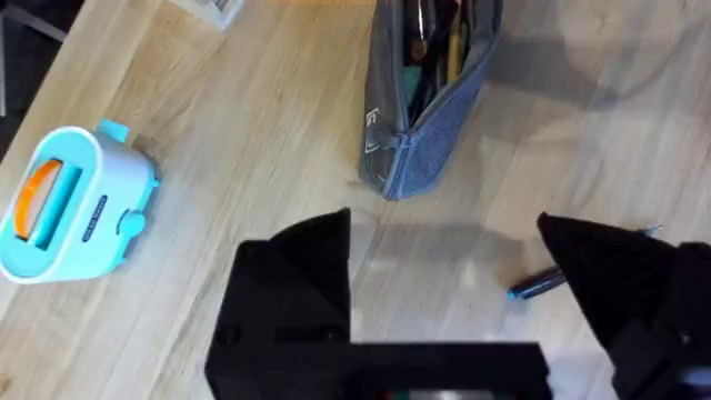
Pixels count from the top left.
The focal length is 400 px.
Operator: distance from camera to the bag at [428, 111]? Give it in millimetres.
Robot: About 307 mm.
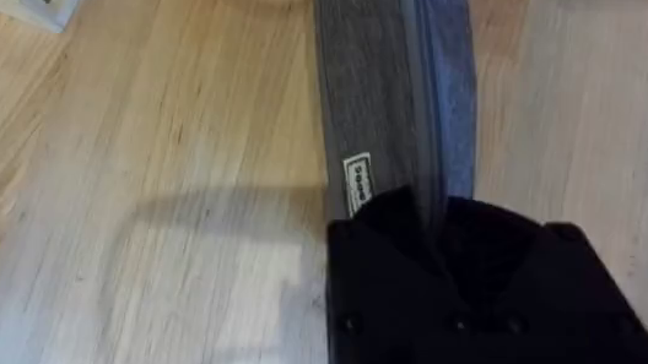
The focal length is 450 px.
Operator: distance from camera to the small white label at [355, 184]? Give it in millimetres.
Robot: About 222 mm.
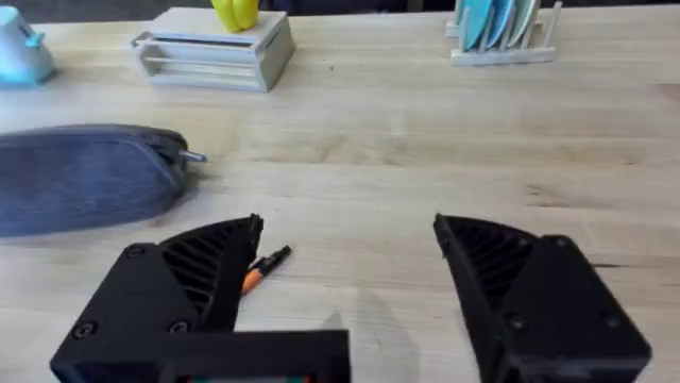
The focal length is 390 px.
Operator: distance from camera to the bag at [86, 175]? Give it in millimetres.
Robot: About 369 mm.
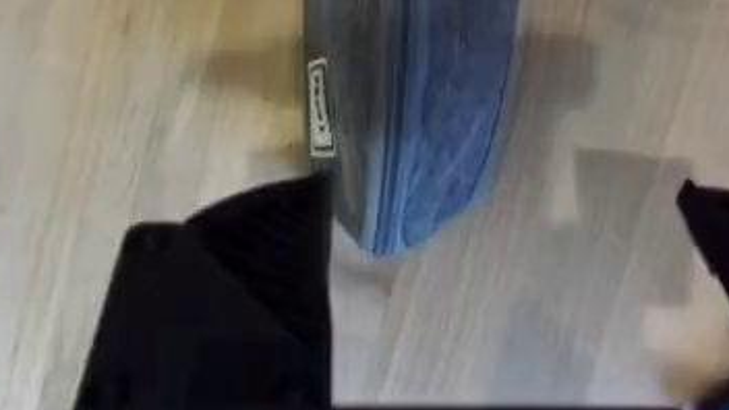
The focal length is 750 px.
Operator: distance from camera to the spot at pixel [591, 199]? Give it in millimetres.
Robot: About 325 mm.
